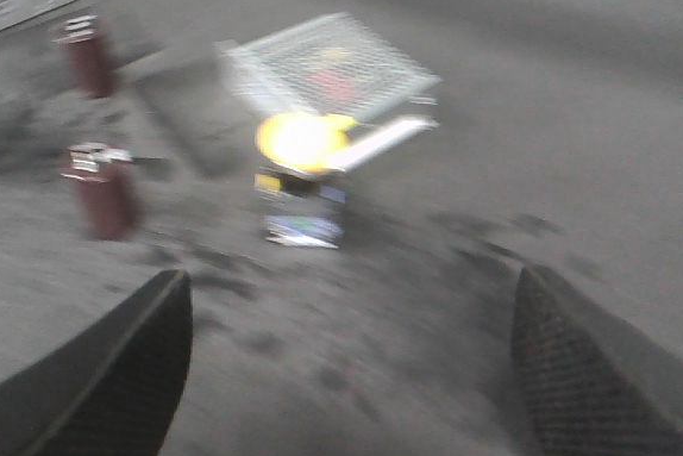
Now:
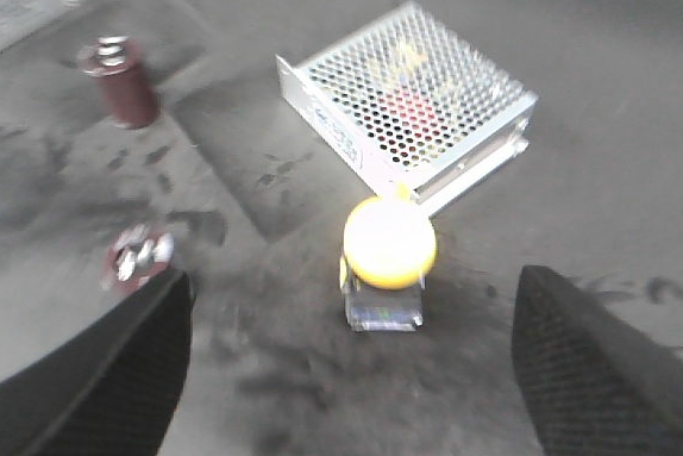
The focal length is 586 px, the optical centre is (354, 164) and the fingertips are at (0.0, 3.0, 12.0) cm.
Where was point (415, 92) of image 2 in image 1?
[338, 72]
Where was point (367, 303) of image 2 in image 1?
[287, 210]
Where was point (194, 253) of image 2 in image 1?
[144, 187]
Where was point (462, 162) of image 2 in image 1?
[378, 123]
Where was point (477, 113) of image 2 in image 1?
[391, 87]
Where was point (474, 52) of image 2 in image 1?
[390, 48]
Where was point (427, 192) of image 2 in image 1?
[347, 142]
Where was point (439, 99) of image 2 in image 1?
[358, 78]
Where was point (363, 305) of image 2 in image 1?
[284, 213]
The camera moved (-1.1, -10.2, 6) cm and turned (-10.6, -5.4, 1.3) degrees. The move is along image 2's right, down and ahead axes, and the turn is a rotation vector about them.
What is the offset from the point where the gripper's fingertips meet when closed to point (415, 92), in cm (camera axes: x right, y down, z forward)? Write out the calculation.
In image 1: (338, 72)
Lens distortion: small
Without the rotation = (338, 72) rotated by (10.6, 5.4, -1.3) degrees = (391, -44)
Shift in y = -44 − 92 = -136 px
Pixels from centre = -44 − 164 = -208 px
Depth = (focal length × move down − pixels from centre × move ahead) ÷ shift = (586 × (-10.2) − (-208) × 6) ÷ (-136) = (-5977.2 − (-1248)) ÷ (-136) = -4729.2 ÷ (-136) = 34.8 cm
Right of the camera = (x − centre x) × depth ÷ focal length = (415 − 354) × 34.8 ÷ 586 = 3.6 cm
Down from the camera = (y − centre y) × depth ÷ focal length = (92 − 164) × 34.8 ÷ 586 = -4.3 cm
Offset = (right, down, depth) − fingertips = (3.6, -4.3, 34.8) − (0.0, 3.0, 12.0) = (3.6, -7.3, 22.8) cm
Between the fingers? no
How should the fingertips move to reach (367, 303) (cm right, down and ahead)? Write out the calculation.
In image 1: (287, 210)
Lens distortion: small
Without the rotation = (287, 210) rotated by (10.6, 5.4, -1.3) degrees = (342, 102)
Shift in y = 102 − 303 = -201 px
Pixels from centre = 102 − 164 = -62 px
Depth = (focal length × move down − pixels from centre × move ahead) ÷ shift = (586 × (-10.2) − (-62) × 6) ÷ (-201) = (-5977.2 − (-372)) ÷ (-201) = -5605.2 ÷ (-201) = 27.9 cm
Right of the camera = (x − centre x) × depth ÷ focal length = (367 − 354) × 27.9 ÷ 586 = 0.6 cm
Down from the camera = (y − centre y) × depth ÷ focal length = (303 − 164) × 27.9 ÷ 586 = 6.6 cm
Offset = (right, down, depth) − fingertips = (0.6, 6.6, 27.9) − (0.0, 3.0, 12.0) = (0.6, 3.6, 15.9) cm
Between the fingers? no
